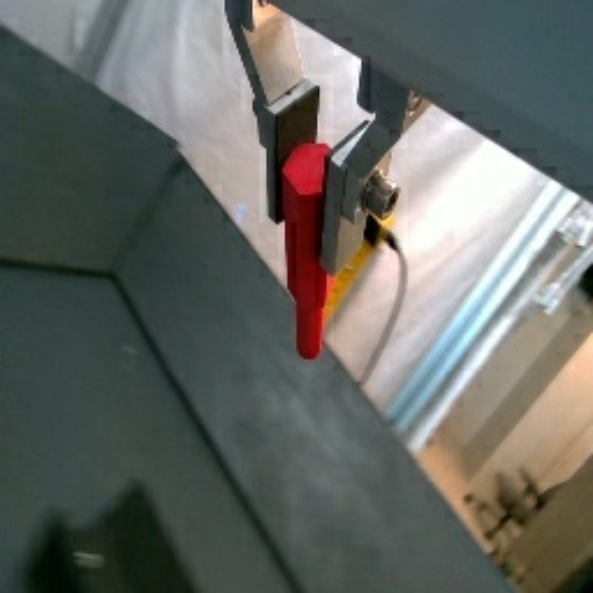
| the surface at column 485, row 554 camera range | 18.0 inches |
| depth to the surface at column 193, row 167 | 26.5 inches |
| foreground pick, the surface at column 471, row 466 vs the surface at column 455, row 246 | the surface at column 455, row 246 |
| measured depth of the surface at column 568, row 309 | 166.0 inches |
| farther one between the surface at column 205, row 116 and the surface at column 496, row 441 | the surface at column 496, row 441 |
